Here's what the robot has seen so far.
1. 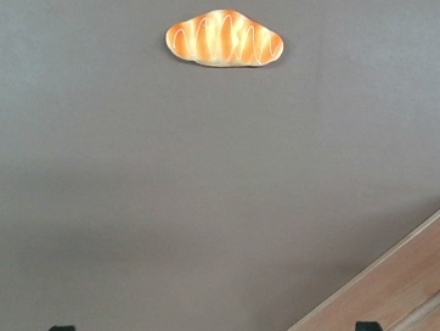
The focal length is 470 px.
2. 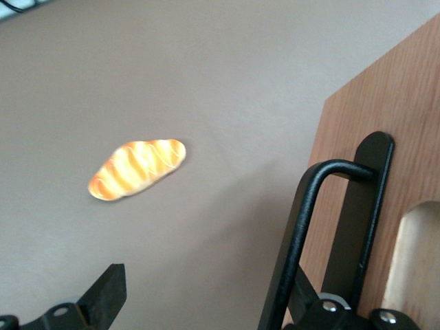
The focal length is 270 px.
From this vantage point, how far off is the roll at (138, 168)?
0.344 metres
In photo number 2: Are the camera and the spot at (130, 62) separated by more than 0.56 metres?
no
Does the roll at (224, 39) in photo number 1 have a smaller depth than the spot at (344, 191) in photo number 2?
no
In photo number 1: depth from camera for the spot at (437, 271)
0.471 metres
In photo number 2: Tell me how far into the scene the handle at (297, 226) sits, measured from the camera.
0.124 metres
